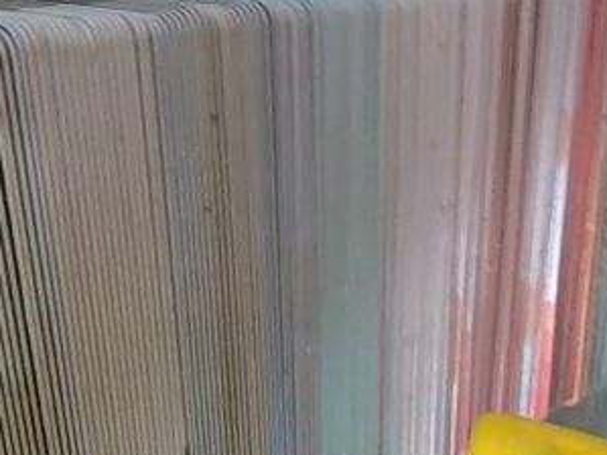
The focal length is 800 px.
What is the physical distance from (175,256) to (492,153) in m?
0.056

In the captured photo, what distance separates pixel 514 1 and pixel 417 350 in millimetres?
55

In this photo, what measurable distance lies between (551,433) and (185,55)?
5.7 centimetres

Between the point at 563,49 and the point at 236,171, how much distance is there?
0.062m

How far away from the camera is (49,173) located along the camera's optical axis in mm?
83

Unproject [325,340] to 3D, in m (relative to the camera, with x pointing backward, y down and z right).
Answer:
(-0.117, 0.016, 0.003)

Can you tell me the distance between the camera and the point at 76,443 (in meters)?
0.097

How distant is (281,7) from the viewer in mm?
95

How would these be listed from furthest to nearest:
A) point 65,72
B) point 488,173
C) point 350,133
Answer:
point 488,173, point 350,133, point 65,72

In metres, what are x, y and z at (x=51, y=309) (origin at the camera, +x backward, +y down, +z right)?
(-0.089, 0.009, -0.029)

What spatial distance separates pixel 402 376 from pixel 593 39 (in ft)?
0.205

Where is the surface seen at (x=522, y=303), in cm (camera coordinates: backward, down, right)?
(-14.4, 1.3, 3.7)

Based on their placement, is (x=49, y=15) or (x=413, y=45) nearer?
(x=49, y=15)

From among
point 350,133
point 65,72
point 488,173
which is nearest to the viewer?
point 65,72

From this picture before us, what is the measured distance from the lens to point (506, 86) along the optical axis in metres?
0.124

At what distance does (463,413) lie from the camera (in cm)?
14.4

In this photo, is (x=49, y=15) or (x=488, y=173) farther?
(x=488, y=173)

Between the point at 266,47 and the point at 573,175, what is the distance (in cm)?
6.9

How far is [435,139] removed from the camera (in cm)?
11.8

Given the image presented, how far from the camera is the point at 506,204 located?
0.436 feet

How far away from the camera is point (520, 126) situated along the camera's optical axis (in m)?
0.129

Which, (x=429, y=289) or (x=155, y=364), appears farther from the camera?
(x=429, y=289)

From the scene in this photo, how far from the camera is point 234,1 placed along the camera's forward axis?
0.095 m
